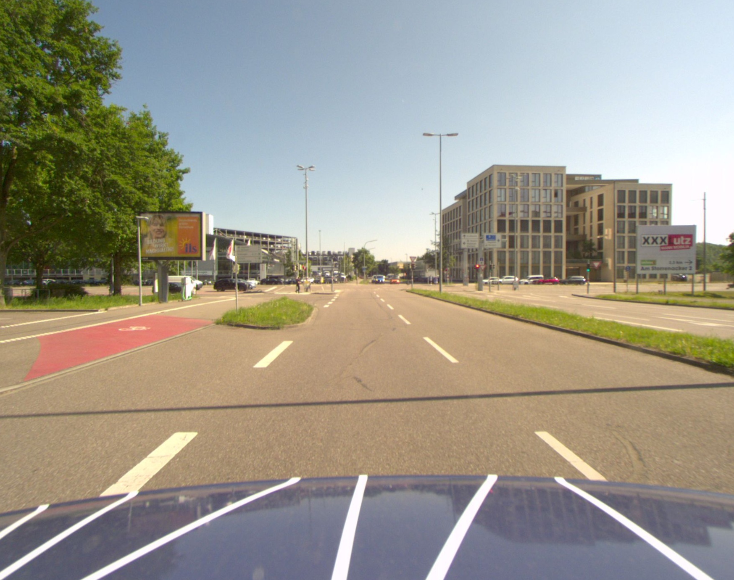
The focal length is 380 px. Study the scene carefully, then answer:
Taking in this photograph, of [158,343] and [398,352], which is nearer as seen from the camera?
[398,352]

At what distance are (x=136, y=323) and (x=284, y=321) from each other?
17.9ft

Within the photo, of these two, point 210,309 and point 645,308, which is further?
point 645,308

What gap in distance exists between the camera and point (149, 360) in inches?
331

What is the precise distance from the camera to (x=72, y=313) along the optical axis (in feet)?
54.9

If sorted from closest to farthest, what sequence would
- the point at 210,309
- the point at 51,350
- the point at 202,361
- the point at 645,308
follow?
the point at 202,361
the point at 51,350
the point at 210,309
the point at 645,308

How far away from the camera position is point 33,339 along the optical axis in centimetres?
1067

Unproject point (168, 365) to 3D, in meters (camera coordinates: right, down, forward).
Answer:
(-4.09, 1.56, 7.85)

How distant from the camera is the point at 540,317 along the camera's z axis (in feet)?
41.9

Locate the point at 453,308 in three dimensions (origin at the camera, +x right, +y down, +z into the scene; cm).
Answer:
(439, 93, 1946)

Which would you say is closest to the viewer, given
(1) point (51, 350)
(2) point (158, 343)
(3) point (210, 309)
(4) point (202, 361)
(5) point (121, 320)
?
(4) point (202, 361)

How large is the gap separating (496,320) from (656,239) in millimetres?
28843

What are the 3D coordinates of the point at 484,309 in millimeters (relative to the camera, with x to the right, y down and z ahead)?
(5076, 832, 16705)

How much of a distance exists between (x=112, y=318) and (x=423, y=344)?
1309 centimetres

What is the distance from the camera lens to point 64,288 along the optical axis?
31958mm

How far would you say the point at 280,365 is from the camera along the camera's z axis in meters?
7.63

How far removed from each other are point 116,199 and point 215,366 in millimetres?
20199

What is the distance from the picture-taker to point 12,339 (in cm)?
1053

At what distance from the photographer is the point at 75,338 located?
35.6ft

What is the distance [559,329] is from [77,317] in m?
17.7

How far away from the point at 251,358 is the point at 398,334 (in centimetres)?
449

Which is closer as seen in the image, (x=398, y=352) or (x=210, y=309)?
(x=398, y=352)

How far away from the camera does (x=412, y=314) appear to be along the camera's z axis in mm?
17109
